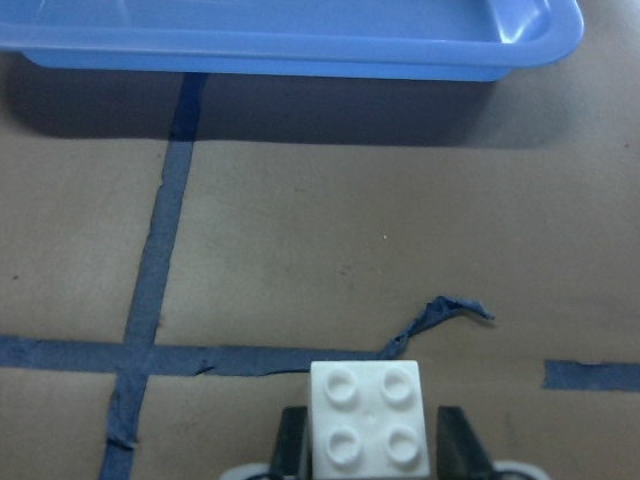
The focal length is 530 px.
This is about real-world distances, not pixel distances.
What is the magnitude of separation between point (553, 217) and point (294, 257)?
0.345ft

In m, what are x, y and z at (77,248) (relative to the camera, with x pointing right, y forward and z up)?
(-0.087, 0.192, -0.003)

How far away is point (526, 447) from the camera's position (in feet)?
0.537

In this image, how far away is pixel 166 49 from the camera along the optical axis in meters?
0.199

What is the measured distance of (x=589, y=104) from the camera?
0.243 m

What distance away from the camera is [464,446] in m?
0.130

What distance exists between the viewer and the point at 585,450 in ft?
0.538

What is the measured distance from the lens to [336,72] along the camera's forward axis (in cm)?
23.2

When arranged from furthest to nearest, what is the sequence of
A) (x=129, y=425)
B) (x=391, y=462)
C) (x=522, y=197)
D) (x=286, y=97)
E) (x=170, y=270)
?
(x=286, y=97) > (x=522, y=197) > (x=170, y=270) > (x=129, y=425) > (x=391, y=462)

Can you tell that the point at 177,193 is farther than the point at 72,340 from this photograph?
Yes

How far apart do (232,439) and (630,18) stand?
11.38 inches

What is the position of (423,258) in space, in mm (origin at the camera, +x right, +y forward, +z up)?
(39, 197, -7)

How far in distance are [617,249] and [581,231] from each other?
15 millimetres

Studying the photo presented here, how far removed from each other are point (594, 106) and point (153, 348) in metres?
0.218

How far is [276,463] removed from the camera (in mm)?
126

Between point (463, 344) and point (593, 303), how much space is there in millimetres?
54

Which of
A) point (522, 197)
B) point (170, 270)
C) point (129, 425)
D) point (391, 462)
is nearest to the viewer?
point (391, 462)

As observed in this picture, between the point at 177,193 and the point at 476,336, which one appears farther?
the point at 177,193

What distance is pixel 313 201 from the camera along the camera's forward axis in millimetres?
207

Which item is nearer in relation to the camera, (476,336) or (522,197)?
(476,336)

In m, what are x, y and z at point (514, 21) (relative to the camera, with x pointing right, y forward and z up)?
(0.093, 0.250, 0.105)

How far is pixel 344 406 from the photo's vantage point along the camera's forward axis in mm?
147

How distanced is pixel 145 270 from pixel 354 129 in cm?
10.3
